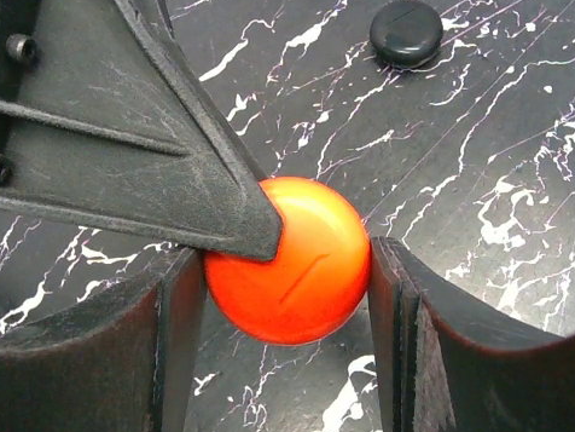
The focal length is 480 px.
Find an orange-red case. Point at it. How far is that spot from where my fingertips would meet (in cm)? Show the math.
Where the fingertips would meet: at (290, 244), depth: about 14.9 cm
Orange-red case: at (289, 259), depth: about 13.4 cm
Ahead = object depth - fingertip depth = 13.4 - 14.9 = -1.5 cm
Right of the fingertips: about 0.1 cm
Down from the fingertips: about 0.2 cm
Distance = sqrt(ahead^2 + right^2 + down^2) = sqrt((-1.5)^2 + 0.1^2 + 0.2^2) = 1.5 cm
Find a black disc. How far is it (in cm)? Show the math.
Location: (405, 32)
Opposite edges: (370, 33), (442, 33)
Size in pixels = 442 - 370 = 72 px
True size: about 4.8 cm
Distance from the camera = focal length * true size / size in pixels = 480 * 4.8 / 72 = 32.0 cm
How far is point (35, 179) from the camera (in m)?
0.118
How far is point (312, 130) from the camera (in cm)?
32.4
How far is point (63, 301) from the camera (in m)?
0.315
